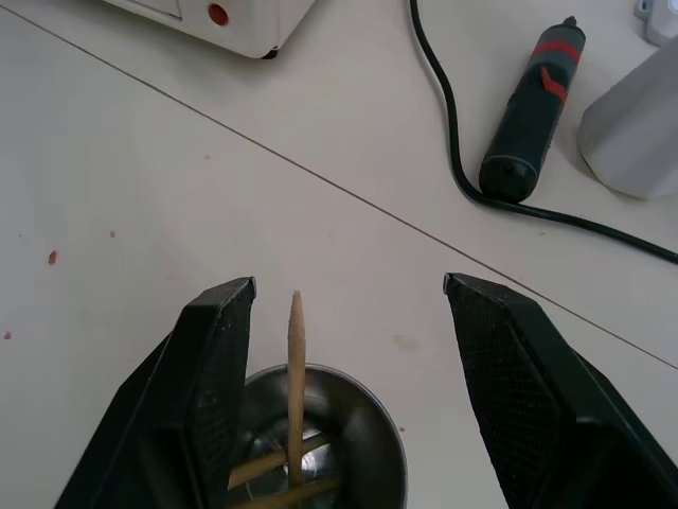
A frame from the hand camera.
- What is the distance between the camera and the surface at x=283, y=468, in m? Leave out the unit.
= 0.167
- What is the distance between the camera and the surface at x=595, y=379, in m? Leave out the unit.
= 0.061
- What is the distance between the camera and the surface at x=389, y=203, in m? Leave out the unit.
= 0.262
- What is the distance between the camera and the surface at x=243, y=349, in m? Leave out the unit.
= 0.089
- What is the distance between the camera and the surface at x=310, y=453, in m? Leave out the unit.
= 0.171
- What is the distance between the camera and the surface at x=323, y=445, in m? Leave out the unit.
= 0.170
